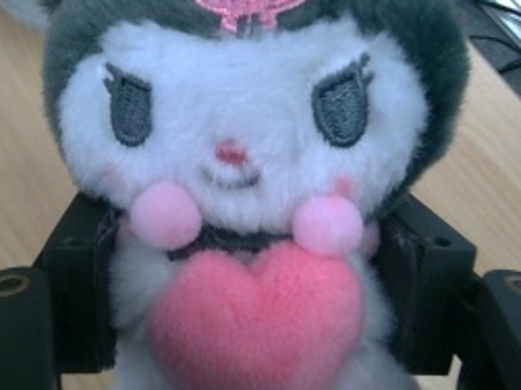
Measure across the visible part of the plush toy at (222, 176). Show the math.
Physical size ≈ 6.0 cm
Edges: (73, 176), (416, 176)
Size in the image = 416 − 73 = 343 px
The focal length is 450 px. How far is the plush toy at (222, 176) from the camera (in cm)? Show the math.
Distance from the camera = focal length × physical size ÷ size in the image = 450 × 6.0 ÷ 343 = 7.9 cm
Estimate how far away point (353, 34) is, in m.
0.070
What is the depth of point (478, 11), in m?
1.208
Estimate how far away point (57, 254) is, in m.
0.072
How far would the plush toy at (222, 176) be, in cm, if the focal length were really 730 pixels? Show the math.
Distance from the camera = focal length × physical size ÷ size in the image = 730 × 6.0 ÷ 343 = 12.8 cm
